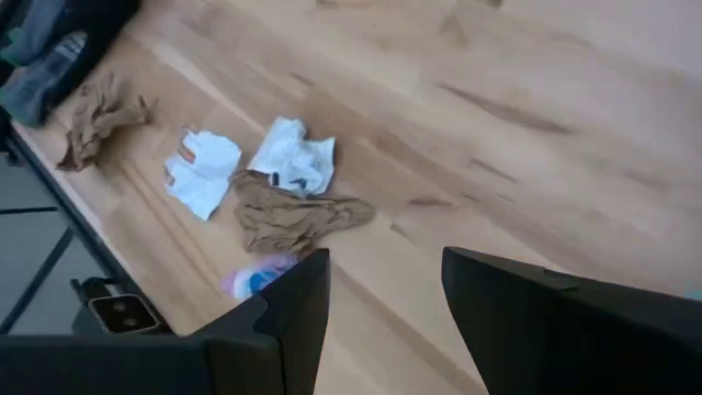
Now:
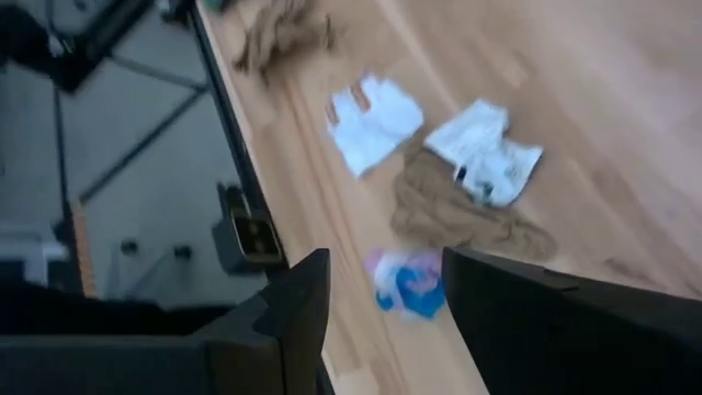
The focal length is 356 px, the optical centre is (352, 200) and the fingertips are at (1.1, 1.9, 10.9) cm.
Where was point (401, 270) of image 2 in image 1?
[252, 278]
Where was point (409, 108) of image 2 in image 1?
[226, 144]
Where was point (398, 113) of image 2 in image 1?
[219, 152]
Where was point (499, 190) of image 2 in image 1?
[312, 181]
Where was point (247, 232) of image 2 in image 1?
[111, 311]
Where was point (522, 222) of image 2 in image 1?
[340, 199]
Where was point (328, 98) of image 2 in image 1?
[162, 165]
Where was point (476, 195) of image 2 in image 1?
[296, 192]
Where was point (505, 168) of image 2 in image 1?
[309, 161]
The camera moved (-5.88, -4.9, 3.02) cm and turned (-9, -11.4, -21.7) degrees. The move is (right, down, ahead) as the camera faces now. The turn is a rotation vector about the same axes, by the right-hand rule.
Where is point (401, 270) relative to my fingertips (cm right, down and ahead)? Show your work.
Match in image 1: (252, 278)
Lens distortion: small
Corrected for the turn = (252, 278) rotated by (9, 11.4, 21.7) degrees = (315, 193)
Parallax in x = 315 - 401 = -86 px
Pixels from centre = 315 - 352 = -37 px
Depth = (focal length * move right - pixels from centre * move ahead) / parallax = (356 * (-5.88) - (-37) * 3.02) / (-86) = (-2093.28 - (-111.74)) / (-86) = -1981.54 / (-86) = 23.0 cm
Right of the camera = (x - centre x) * depth / focal length = (401 - 352) * 23.0 / 356 = 3.2 cm
Down from the camera = (y - centre y) * depth / focal length = (270 - 200) * 23.0 / 356 = 4.5 cm
From the fingertips = (right, down, depth) - fingertips = (3.2, 4.5, 23.0) - (1.1, 1.9, 10.9) = (2.1, 2.6, 12.1) cm
Between the fingers? no
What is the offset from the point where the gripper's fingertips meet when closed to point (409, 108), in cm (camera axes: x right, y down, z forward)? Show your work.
Match in image 1: (226, 144)
Lens distortion: small
Corrected for the turn = (226, 144) rotated by (9, 11.4, 21.7) degrees = (336, 59)
Parallax in x = 336 - 409 = -73 px
Pixels from centre = 336 - 352 = -16 px
Depth = (focal length * move right - pixels from centre * move ahead) / parallax = (356 * (-5.88) - (-16) * 3.02) / (-73) = (-2093.28 - (-48.32)) / (-73) = -2044.96 / (-73) = 28.0 cm
Right of the camera = (x - centre x) * depth / focal length = (409 - 352) * 28.0 / 356 = 4.5 cm
Down from the camera = (y - centre y) * depth / focal length = (108 - 200) * 28.0 / 356 = -7.2 cm
From the fingertips = (right, down, depth) - fingertips = (4.5, -7.2, 28.0) - (1.1, 1.9, 10.9) = (3.4, -9.1, 17.1) cm
Between the fingers? no
